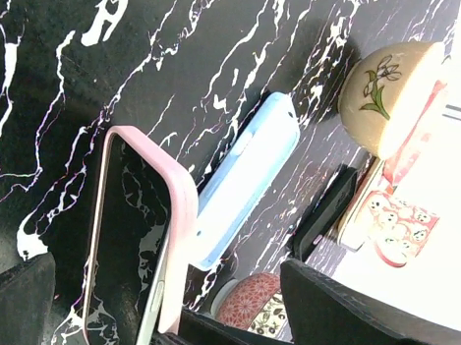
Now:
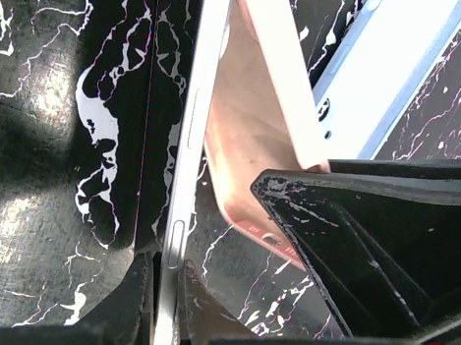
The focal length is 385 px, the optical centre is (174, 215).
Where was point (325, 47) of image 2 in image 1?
[204, 175]
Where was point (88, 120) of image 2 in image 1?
[24, 251]
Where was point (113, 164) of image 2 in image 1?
hidden
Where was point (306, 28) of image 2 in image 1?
[193, 165]
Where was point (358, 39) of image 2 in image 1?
[226, 176]
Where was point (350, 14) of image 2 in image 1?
[222, 152]
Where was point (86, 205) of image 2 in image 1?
hidden
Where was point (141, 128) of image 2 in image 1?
[65, 250]
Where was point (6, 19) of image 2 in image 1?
out of view
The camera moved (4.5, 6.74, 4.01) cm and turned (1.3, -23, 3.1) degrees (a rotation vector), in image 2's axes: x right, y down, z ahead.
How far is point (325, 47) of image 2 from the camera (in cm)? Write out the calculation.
In image 1: (204, 175)
Lens distortion: small
Corrected for the turn = (204, 175) rotated by (-1.3, 23, -3.1) degrees = (371, 173)
Parallax in y = 173 - 47 = 126 px
Pixels from centre = 173 - 215 = -42 px
Depth = (focal length * move down - pixels from centre * move ahead) / parallax = (385 * 6.74 - (-42) * 4.01) / 126 = (2594.9 - (-168.42)) / 126 = 2763.32 / 126 = 21.9 cm
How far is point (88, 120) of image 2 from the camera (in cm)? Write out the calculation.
In image 1: (24, 251)
Lens distortion: small
Corrected for the turn = (24, 251) rotated by (-1.3, 23, -3.1) degrees = (188, 261)
Parallax in y = 261 - 120 = 141 px
Pixels from centre = 261 - 215 = 46 px
Depth = (focal length * move down - pixels from centre * move ahead) / parallax = (385 * 6.74 - 46 * 4.01) / 141 = (2594.9 - 184.46) / 141 = 2410.44 / 141 = 17.1 cm
